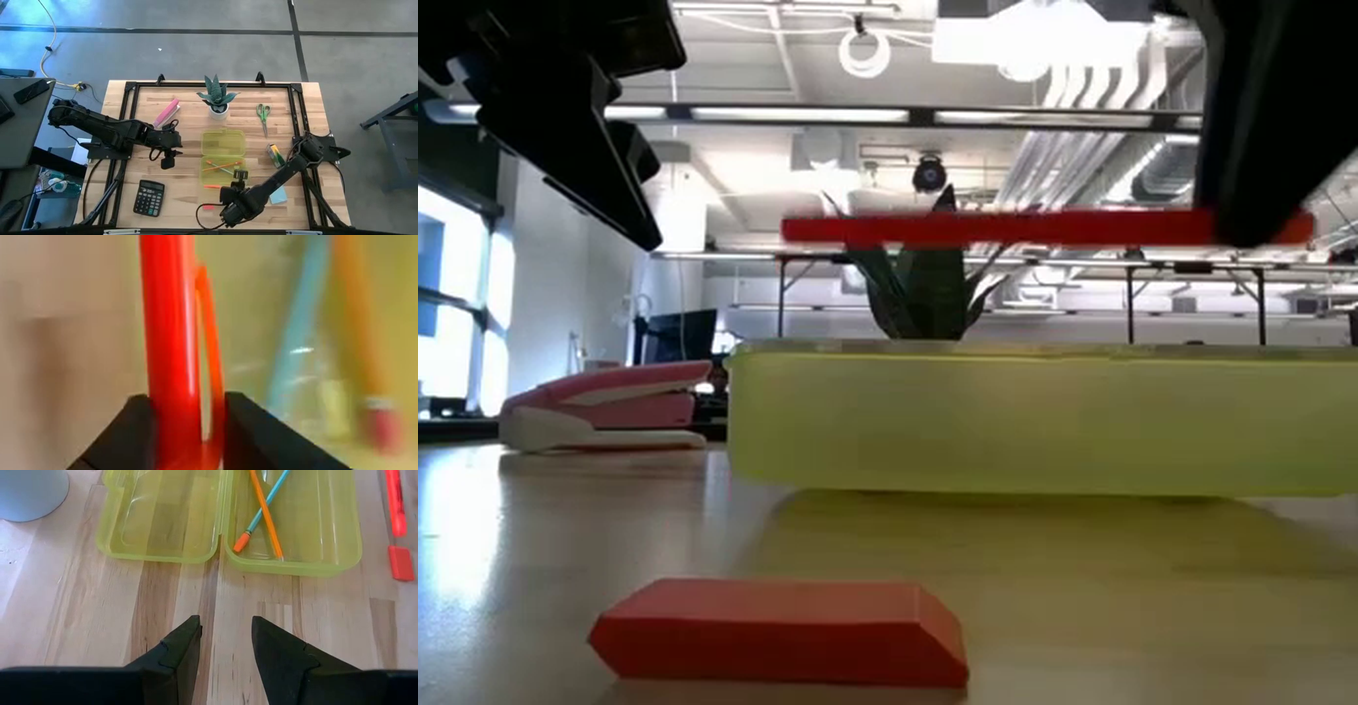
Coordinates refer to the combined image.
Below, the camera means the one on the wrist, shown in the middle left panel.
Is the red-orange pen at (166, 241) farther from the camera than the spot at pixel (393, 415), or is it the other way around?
spot at pixel (393, 415)
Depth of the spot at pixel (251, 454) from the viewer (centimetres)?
8.0
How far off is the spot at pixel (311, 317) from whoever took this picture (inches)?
8.8
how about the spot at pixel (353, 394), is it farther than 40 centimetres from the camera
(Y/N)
N
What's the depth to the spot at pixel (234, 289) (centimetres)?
20.5
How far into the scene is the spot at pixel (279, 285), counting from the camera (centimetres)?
21.4
